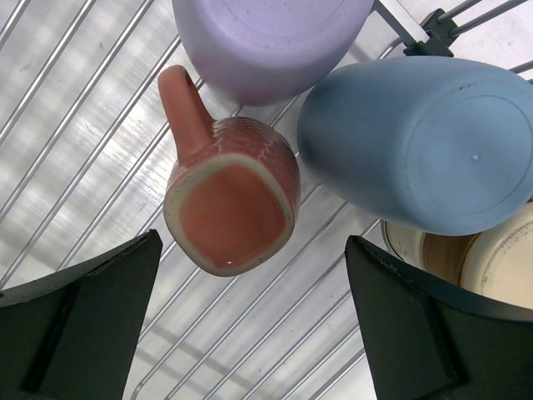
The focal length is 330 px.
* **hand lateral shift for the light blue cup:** Right: 5.3 cm.
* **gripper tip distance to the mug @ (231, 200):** 3.8 cm.
